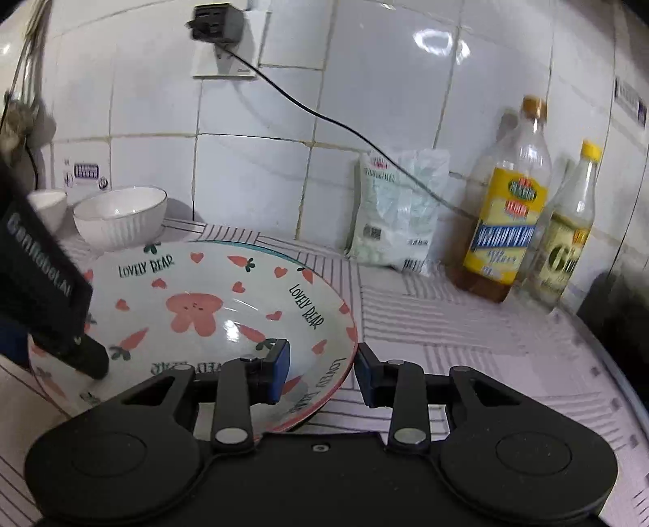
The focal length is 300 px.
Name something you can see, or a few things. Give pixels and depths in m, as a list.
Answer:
- rabbit plate [195, 308]: 0.203 m
- white bag [398, 215]: 0.320 m

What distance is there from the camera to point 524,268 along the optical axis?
1.219ft

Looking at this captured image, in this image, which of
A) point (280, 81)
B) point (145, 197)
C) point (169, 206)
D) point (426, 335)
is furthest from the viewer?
point (169, 206)

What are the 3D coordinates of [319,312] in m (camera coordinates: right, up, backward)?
(0.000, -0.018, -0.185)

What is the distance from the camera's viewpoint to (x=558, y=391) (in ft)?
0.709

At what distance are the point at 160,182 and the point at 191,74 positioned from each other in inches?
6.14

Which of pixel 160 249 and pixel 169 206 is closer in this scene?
pixel 160 249

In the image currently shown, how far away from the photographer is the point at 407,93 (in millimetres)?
298

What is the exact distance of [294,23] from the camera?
10.11 inches

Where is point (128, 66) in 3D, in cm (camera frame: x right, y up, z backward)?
(-26.3, 29.6, -27.3)

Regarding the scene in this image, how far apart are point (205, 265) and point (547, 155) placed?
392 mm

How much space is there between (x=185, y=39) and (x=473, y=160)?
40.3 cm

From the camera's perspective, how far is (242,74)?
0.288 m

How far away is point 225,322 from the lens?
0.195 meters

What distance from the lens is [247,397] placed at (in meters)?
0.075

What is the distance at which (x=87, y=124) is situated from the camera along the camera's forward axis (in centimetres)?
31.2

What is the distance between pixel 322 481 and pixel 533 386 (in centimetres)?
27.3

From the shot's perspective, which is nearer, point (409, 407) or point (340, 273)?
point (409, 407)
